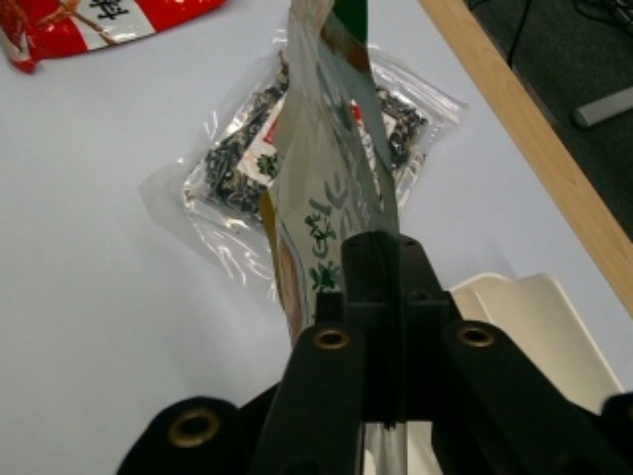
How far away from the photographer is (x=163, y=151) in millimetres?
361

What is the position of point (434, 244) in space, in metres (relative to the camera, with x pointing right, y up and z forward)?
(0.105, -0.006, 0.377)

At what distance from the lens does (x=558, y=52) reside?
1416mm

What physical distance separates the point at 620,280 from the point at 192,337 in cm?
41.3

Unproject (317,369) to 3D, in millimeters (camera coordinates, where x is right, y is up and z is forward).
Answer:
(0, -19, 63)

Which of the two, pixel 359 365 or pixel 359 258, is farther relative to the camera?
pixel 359 258

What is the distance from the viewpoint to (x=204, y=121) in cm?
37.5

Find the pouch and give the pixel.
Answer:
(333, 189)

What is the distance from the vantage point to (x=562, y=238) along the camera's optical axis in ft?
1.319

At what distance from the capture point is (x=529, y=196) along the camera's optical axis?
41.0 cm

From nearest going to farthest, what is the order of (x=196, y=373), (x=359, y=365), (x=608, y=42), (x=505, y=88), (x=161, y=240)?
1. (x=359, y=365)
2. (x=196, y=373)
3. (x=161, y=240)
4. (x=505, y=88)
5. (x=608, y=42)

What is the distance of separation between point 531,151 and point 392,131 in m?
0.168

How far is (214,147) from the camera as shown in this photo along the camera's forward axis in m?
0.351

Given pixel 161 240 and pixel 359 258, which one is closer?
pixel 359 258

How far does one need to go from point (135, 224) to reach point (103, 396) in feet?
0.409

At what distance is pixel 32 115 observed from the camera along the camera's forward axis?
13.83 inches

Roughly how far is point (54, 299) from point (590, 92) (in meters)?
1.629

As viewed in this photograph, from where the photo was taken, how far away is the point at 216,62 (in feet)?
1.294
